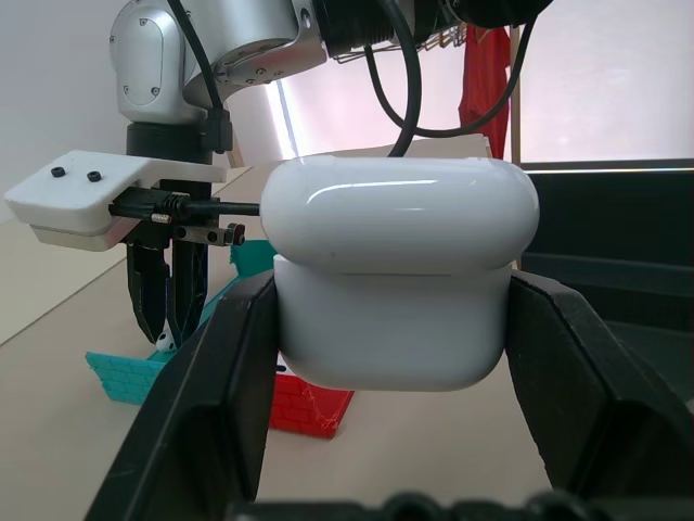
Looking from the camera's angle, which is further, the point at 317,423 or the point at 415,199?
the point at 317,423

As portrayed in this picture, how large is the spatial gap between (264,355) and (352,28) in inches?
8.52

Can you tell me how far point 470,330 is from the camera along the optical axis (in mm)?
85

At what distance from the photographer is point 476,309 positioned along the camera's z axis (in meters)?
0.084

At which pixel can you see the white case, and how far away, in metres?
[400,272], 0.080 metres

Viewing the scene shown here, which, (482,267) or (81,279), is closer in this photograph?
(482,267)

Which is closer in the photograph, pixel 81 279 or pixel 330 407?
pixel 330 407

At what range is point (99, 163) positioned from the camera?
0.195 metres

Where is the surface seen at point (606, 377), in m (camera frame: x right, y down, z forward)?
(0.037, 0.016, 0.060)

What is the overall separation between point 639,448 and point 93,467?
226mm

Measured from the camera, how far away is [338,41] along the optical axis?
240 millimetres

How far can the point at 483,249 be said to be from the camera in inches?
2.91

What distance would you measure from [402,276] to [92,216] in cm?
14.2

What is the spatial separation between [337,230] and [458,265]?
2.3 cm

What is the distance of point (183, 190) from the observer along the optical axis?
0.790 feet

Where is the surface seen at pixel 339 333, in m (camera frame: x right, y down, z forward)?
(-0.001, 0.014, 0.087)

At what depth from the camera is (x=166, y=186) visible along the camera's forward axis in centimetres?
22.7

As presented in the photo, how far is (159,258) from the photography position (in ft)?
0.830
